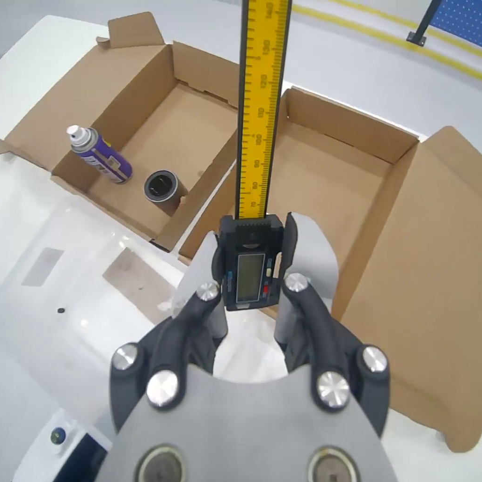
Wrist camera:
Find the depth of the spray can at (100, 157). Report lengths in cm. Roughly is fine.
32 centimeters

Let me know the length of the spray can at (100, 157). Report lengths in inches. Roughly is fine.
4 inches

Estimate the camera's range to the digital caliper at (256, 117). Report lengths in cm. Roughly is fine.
9 centimeters

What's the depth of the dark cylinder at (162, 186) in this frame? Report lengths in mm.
326 millimeters

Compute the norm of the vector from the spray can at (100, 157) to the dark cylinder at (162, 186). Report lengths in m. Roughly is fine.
0.10 meters

